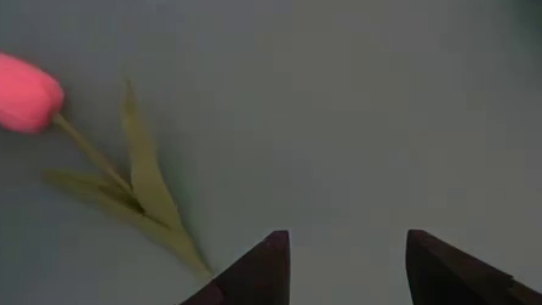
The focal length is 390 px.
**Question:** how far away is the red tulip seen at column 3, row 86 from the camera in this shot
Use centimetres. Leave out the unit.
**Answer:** 19.8

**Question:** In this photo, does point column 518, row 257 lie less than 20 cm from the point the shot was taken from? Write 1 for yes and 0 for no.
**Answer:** 0

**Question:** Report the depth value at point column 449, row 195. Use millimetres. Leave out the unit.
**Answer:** 236

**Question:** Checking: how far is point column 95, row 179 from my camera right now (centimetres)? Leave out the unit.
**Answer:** 22.0

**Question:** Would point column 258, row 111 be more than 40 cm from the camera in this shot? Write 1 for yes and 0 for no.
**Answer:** 0

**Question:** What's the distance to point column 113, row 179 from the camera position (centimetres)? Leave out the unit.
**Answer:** 22.0

